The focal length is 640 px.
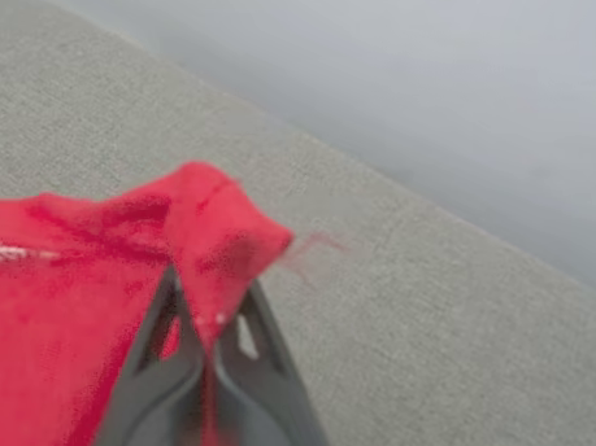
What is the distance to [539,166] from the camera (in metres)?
0.509

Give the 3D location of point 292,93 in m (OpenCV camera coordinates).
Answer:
(-0.006, -0.116, 0.579)

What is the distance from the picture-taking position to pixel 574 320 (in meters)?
0.328

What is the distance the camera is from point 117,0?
607 mm

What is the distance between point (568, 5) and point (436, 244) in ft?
0.624

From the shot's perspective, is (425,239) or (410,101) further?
(410,101)

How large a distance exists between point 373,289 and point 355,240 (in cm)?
3.1

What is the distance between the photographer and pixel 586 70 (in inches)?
17.39

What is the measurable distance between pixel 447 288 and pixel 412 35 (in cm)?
23.3

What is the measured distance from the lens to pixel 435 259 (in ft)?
1.096

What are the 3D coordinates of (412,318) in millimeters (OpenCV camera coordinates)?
(52, 45, 307)

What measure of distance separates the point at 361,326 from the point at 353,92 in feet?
0.960

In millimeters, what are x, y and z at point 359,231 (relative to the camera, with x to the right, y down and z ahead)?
(30, 4, 336)

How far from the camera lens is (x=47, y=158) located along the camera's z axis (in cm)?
32.2

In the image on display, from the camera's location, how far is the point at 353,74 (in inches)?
21.00

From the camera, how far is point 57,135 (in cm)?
33.5

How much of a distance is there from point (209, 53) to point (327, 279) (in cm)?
35.4

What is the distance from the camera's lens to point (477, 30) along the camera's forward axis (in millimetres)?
459

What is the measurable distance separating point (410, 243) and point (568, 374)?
9.4cm
